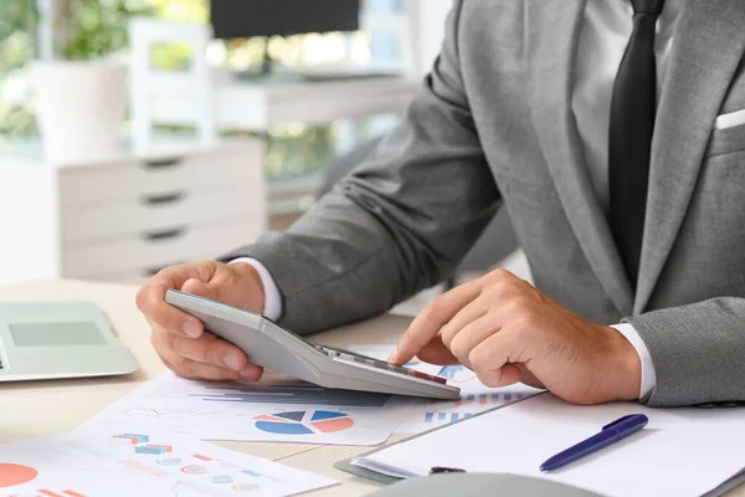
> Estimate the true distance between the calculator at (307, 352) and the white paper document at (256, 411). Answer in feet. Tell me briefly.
My estimate is 0.2 ft.
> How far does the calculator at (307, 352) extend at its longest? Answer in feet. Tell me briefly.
Approximately 0.7 ft.
